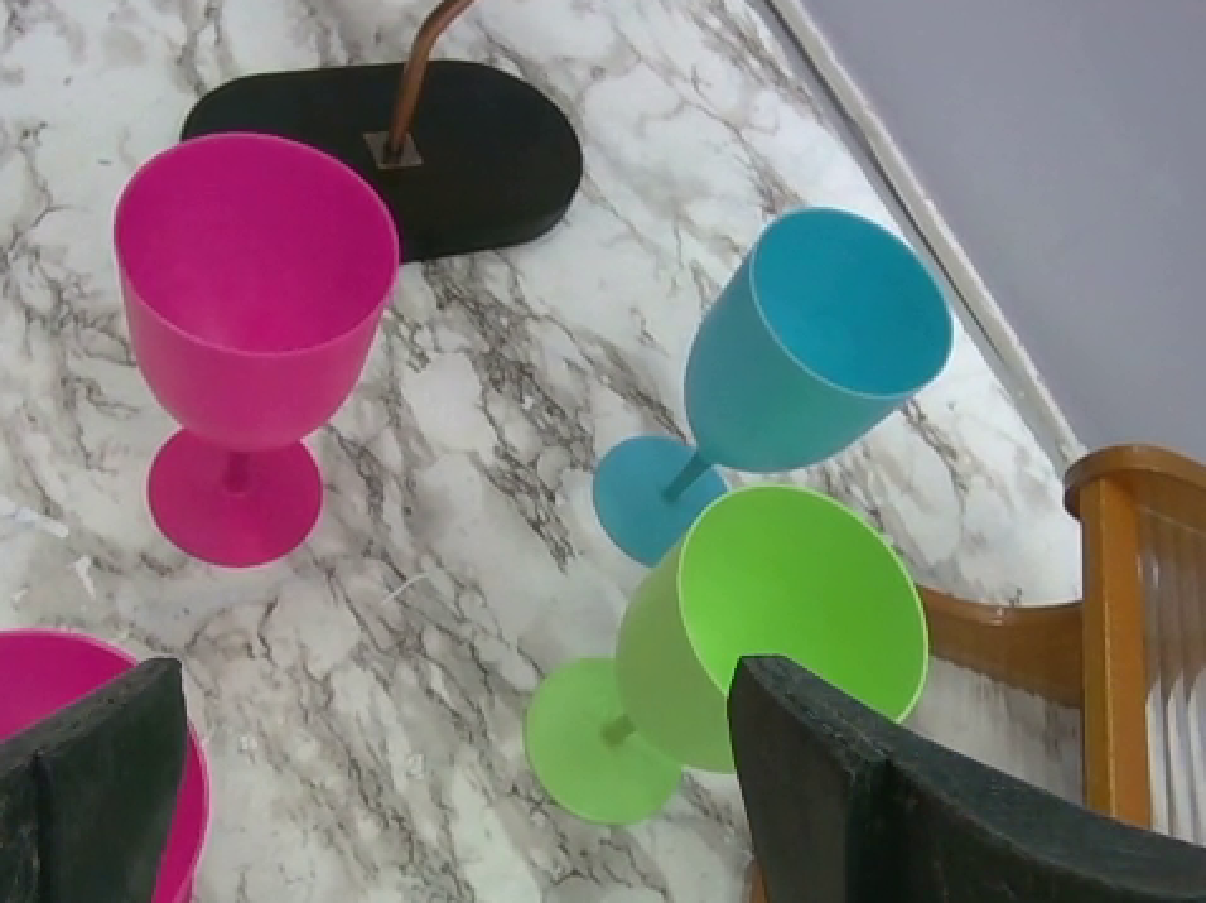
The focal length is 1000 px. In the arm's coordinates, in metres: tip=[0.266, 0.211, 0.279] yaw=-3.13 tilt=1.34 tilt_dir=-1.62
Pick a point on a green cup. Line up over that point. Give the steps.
Green cup: pixel (778, 573)
Going straight down, the gripper lands at: (286, 895)
Gap right in the image ≈ 0.145 m
Gap up in the image ≈ 0.092 m
Image right, in the arm's axes = (cos(yaw), sin(yaw)) = (cos(-3.13), sin(-3.13)) = (-1.000, -0.012)
Image up, in the arm's axes = (-sin(yaw), cos(yaw)) = (0.012, -1.000)
Move = gap right × image right + gap up × image up = 0.145 × (-1.000, -0.012) + 0.092 × (0.012, -1.000) = (-0.144, -0.094) m
New position = tip + move = (0.266, 0.211) + (-0.144, -0.094) = (0.122, 0.117) m
Length of the move = √((-0.144)² + (-0.094)²) = 0.172 m
Lined up to begin with (within 0.02 m)? 0.172 ≥ 0.02, so no
